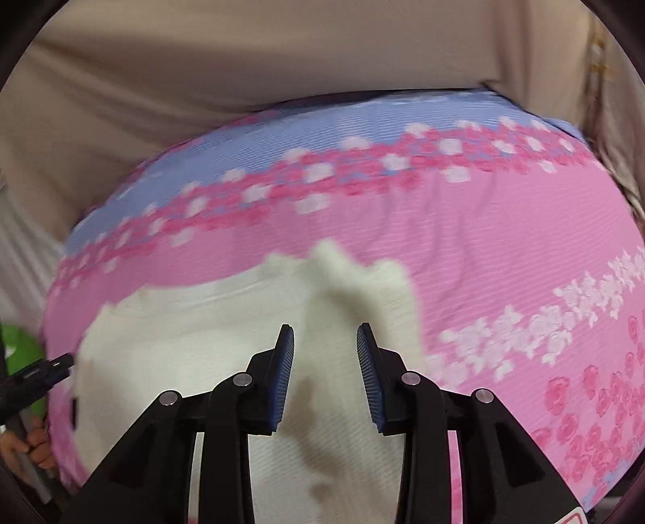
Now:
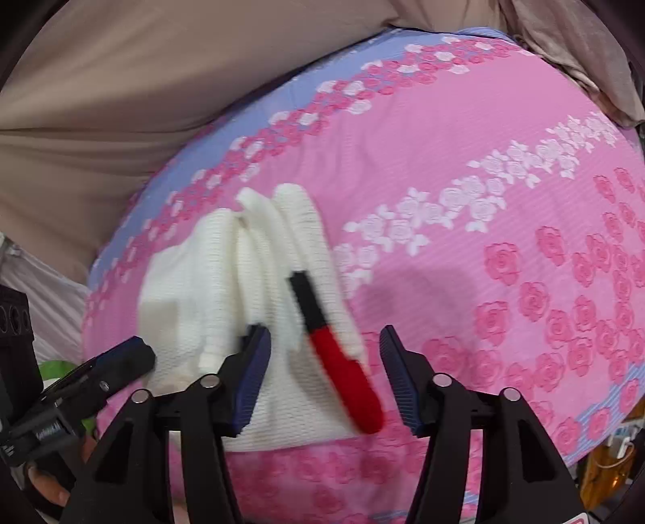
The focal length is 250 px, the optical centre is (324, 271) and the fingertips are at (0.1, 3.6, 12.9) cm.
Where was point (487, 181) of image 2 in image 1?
[564, 314]
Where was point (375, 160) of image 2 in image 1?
[477, 255]
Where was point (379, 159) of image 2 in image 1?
[481, 255]
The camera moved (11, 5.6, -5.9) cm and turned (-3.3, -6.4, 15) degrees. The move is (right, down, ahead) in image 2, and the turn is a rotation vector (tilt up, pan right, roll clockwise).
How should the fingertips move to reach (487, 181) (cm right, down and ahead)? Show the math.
Same point in image 1: (564, 314)
Lens distortion: too large to triangulate
Depth ≈ 19.6 cm
Right of the camera ≈ 16.0 cm
Down from the camera ≈ -8.8 cm
Offset = (right, down, depth) − fingertips = (16.0, -8.8, 19.6) − (0.1, 3.6, 12.9) = (15.9, -12.4, 6.7) cm
Would closing now pinch that exact spot? no
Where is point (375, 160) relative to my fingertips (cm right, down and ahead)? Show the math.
Same point in image 1: (477, 255)
Lens distortion: too large to triangulate
Depth ≈ 25.9 cm
Right of the camera ≈ 5.8 cm
Down from the camera ≈ -12.5 cm
Offset = (right, down, depth) − fingertips = (5.8, -12.5, 25.9) − (0.1, 3.6, 12.9) = (5.7, -16.1, 13.0) cm
Would closing now pinch that exact spot? no
